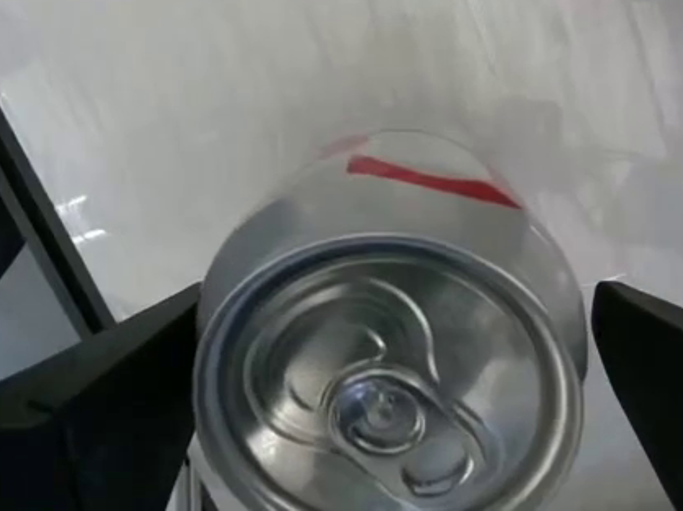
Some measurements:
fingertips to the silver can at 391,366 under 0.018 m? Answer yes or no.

No

